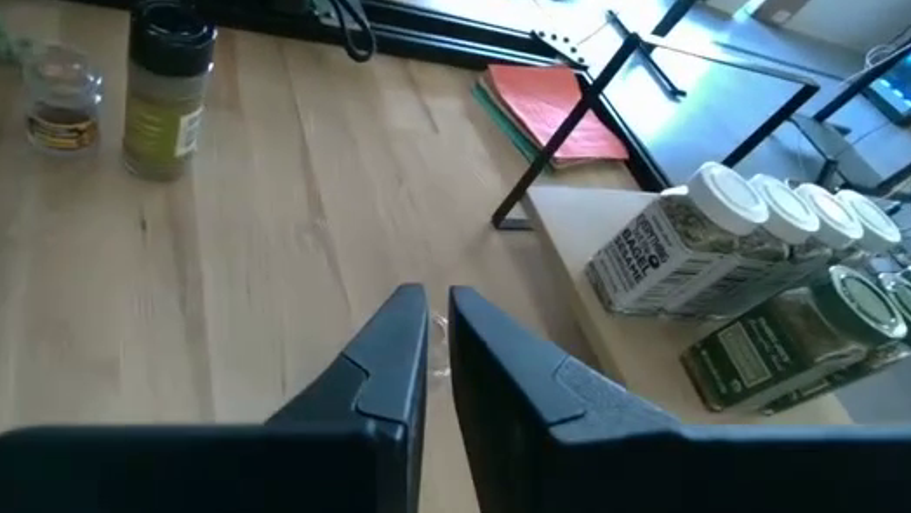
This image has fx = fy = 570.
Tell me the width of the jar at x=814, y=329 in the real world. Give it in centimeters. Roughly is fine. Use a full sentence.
The width across the jar at x=814, y=329 works out to 5 centimeters.
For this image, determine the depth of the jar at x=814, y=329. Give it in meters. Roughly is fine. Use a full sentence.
The jar at x=814, y=329 sits 0.30 meters from the camera.
